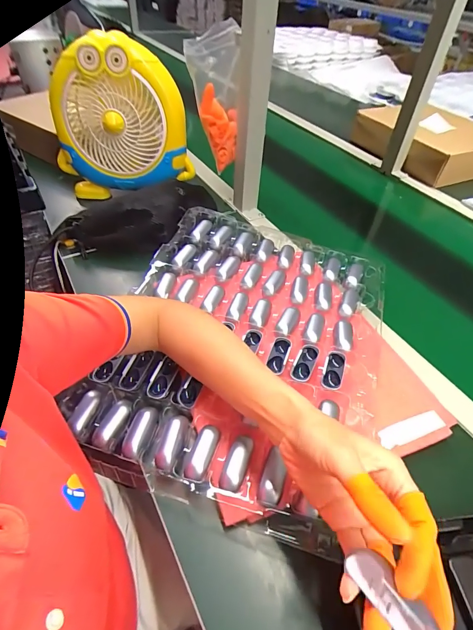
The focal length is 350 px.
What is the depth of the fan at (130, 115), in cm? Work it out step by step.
Edge pixels: (108, 30), (108, 198)
Physical size ≈ 31.7 cm
Size in the image = 198 − 30 = 168 px
Depth = focal length × physical size / size in the image = 350 × 31.7 / 168 = 66.0 cm
